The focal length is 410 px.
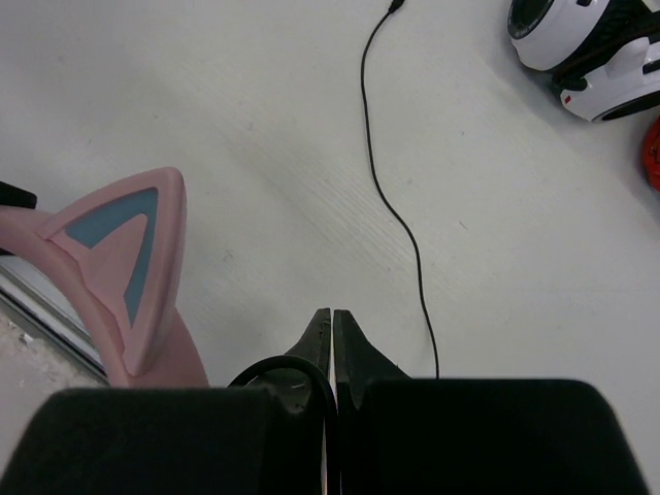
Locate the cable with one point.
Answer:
[395, 212]

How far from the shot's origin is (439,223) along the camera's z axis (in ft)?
1.182

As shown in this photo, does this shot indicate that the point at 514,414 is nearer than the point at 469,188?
Yes

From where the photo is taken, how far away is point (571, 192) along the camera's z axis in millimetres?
369

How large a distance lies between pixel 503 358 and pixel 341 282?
6.60 inches

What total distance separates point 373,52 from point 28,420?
427mm

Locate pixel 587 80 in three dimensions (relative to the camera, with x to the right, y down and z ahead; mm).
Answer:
(187, -126, 298)

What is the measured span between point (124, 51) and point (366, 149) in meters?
0.215

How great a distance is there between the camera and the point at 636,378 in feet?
1.268

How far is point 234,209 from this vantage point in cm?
34.5

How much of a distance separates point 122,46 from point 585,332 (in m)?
0.480

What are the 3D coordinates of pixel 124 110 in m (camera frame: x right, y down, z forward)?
(-0.174, -0.115, 0.332)

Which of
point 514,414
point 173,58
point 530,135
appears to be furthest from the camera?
point 530,135

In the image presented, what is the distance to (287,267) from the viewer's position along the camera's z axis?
1.153 ft

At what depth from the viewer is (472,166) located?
1.180 ft

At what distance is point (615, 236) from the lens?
14.76 inches

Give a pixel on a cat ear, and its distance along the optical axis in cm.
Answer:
(124, 258), 10.3 cm

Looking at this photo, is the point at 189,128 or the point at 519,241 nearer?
the point at 189,128

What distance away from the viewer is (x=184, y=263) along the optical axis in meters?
0.344
